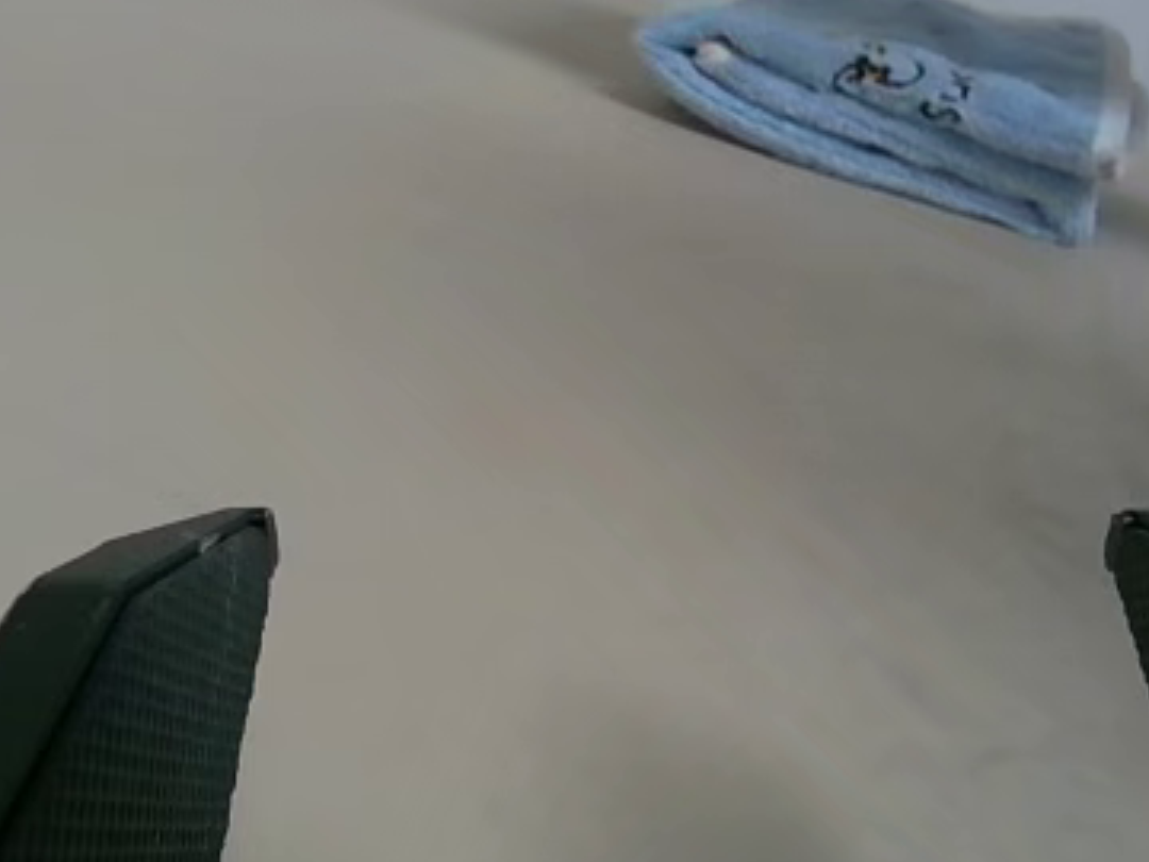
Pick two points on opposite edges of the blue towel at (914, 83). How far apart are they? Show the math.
Actual size ≈ 14.4 cm
Edge pixels: (682, 13), (1128, 148)
Size in pixels = √((1128 − 682)² + (148 − 13)²) = 466 px
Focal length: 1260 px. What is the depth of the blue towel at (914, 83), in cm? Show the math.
Distance = focal length × actual size / size in pixels = 1260 × 14.4 / 466 = 38.9 cm
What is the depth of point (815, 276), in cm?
30.9
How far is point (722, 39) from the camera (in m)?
0.401
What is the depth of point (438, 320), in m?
0.240
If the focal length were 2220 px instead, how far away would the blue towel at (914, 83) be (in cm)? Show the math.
Distance = focal length × actual size / size in pixels = 2220 × 14.4 / 466 = 68.6 cm
